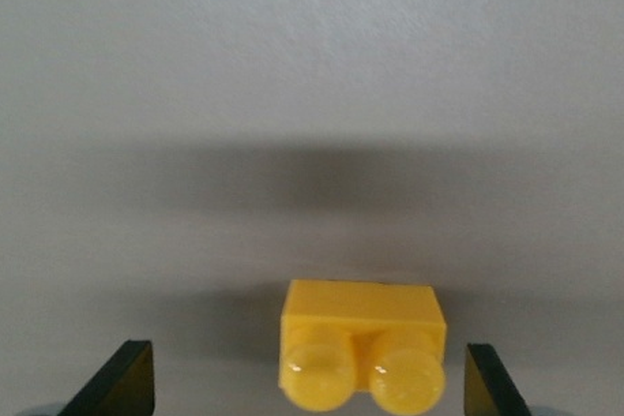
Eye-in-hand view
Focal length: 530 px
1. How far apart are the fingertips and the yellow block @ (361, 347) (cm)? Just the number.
4.5
